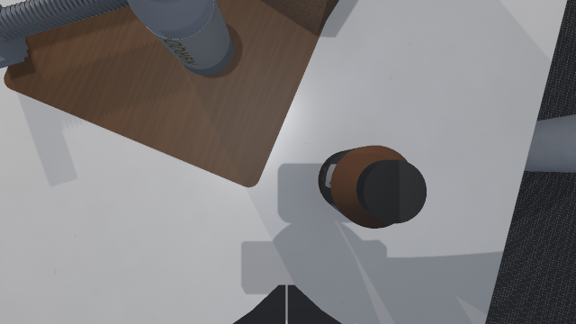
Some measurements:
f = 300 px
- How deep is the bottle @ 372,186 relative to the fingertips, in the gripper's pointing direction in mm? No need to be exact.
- 24 millimetres
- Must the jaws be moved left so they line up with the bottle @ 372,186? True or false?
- False
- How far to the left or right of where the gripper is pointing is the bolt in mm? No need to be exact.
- Left: 164 millimetres
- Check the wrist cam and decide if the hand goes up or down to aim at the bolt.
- Up
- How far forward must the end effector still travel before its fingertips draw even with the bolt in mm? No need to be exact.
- 89 millimetres
